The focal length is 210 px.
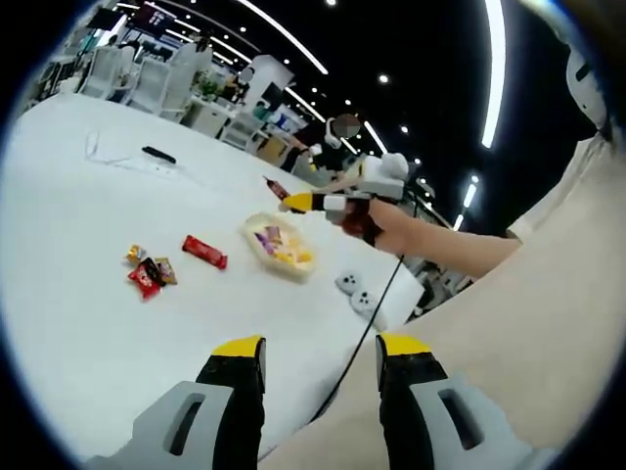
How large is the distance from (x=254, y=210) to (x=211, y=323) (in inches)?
16.28

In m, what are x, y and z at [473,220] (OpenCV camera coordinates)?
(3.940, -0.468, 4.114)

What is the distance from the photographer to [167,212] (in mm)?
324

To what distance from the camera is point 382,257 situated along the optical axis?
4.268 feet

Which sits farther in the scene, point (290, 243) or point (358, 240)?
point (358, 240)

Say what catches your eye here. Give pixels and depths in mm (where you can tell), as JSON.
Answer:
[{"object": "white table", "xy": [88, 323]}, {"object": "black cable", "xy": [369, 325]}, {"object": "tray", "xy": [256, 223], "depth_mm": 514}]

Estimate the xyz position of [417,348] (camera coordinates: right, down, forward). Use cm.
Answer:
(4.9, 5.3, 8.3)

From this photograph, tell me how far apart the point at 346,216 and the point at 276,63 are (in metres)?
6.02

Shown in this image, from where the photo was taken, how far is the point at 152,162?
388 mm

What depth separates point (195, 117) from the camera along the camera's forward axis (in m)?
2.04

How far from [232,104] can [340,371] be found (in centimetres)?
413.0

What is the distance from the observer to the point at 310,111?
4.96 m

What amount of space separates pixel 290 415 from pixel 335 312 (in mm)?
284

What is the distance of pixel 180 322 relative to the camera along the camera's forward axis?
0.20 meters

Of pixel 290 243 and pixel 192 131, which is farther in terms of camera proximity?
pixel 192 131

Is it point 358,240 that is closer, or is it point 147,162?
point 147,162

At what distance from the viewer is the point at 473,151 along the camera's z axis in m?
2.78

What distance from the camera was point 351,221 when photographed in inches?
13.34
